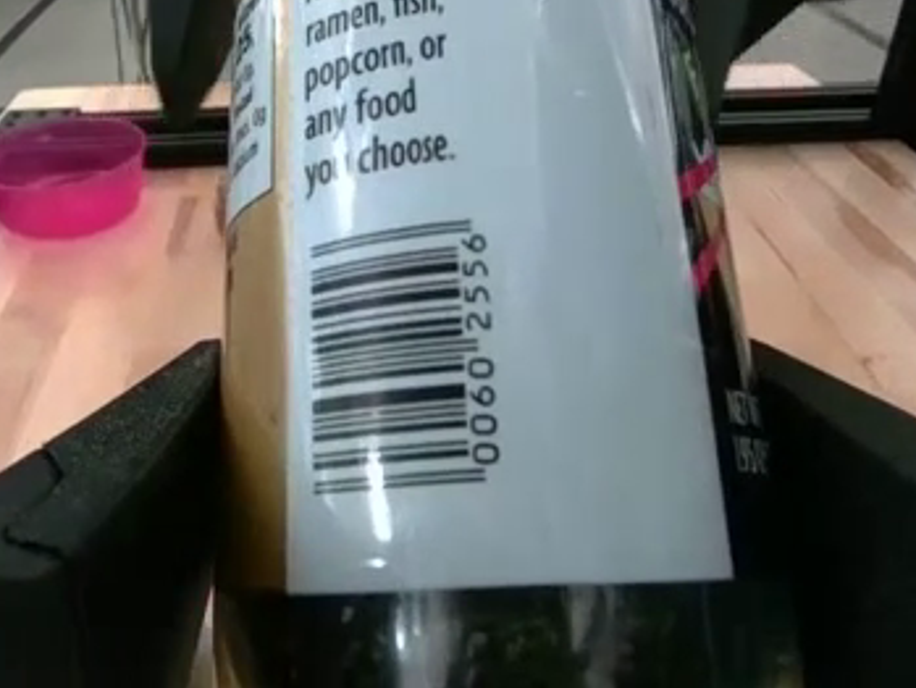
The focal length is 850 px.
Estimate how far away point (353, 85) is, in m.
0.086
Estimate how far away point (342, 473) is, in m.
0.075
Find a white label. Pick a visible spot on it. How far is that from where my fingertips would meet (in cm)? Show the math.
Where the fingertips would meet: pixel (469, 375), depth: about 11.0 cm
White label: pixel (502, 439), depth: about 7.2 cm
Ahead = object depth - fingertip depth = 7.2 - 11.0 = -3.8 cm
Right of the fingertips: about -0.1 cm
Down from the fingertips: about -0.1 cm
Straight-line distance = sqrt(ahead^2 + right^2 + down^2) = sqrt((-3.8)^2 + (-0.1)^2 + (-0.1)^2) = 3.8 cm
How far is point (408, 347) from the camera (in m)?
0.076
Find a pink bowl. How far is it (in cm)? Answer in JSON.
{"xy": [59, 193], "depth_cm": 56.1}
